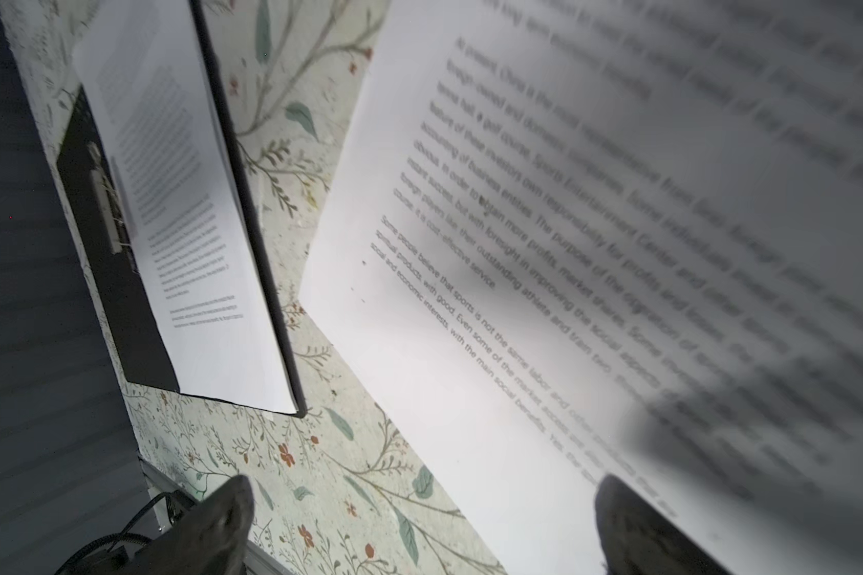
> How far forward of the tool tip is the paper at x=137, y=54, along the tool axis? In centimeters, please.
Roughly 22.9 centimeters.
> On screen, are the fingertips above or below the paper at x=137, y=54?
The fingertips appear below the paper at x=137, y=54 in the picture.
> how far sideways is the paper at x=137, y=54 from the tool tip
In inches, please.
Just about 7.9 inches to the left.
